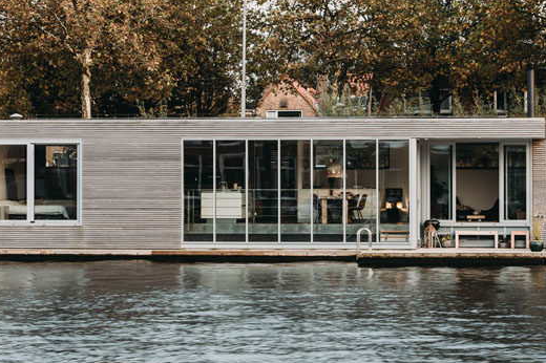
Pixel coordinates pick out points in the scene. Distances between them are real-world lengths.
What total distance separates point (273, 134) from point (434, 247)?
5.11m

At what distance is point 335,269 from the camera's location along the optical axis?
83.6 ft

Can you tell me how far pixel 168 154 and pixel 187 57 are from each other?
64.6ft

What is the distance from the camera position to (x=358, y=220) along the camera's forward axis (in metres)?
27.7

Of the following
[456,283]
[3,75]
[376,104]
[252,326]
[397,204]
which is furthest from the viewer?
[376,104]

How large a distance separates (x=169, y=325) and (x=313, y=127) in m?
12.2

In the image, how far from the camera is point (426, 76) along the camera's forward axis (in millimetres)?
45216

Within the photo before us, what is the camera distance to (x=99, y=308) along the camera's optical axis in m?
18.5

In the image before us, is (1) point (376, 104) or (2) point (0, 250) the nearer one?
(2) point (0, 250)

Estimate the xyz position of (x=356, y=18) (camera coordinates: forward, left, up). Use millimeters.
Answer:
(44636, -3519, 6884)

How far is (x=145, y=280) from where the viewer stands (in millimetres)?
22930

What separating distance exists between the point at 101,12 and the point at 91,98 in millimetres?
9452

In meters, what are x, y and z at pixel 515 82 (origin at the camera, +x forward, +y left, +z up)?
(41.82, -9.58, 3.93)

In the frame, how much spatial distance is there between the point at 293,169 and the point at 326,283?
20.2 feet

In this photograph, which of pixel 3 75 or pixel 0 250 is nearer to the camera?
pixel 0 250

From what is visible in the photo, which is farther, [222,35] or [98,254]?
[222,35]

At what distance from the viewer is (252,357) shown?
13.9 meters

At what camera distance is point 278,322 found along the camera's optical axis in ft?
55.3

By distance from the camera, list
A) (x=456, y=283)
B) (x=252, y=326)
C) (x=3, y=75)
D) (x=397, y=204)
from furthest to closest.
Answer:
(x=3, y=75)
(x=397, y=204)
(x=456, y=283)
(x=252, y=326)

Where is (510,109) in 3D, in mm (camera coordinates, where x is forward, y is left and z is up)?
(51756, -11642, 3519)

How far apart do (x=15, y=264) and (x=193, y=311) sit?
1032 cm

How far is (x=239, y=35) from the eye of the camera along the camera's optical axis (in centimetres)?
4766

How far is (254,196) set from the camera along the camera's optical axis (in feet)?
91.4
